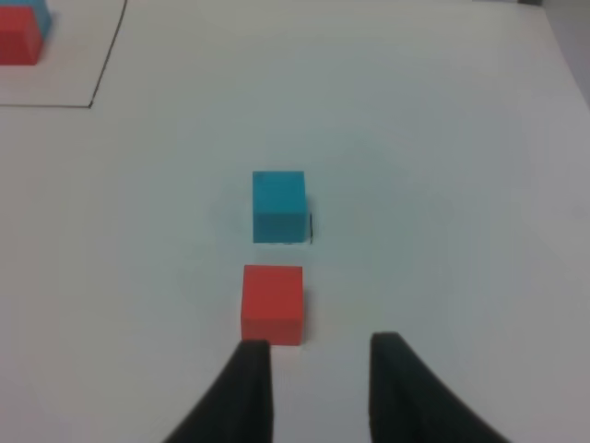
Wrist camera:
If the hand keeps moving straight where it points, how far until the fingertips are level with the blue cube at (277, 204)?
Around 29.1 cm.
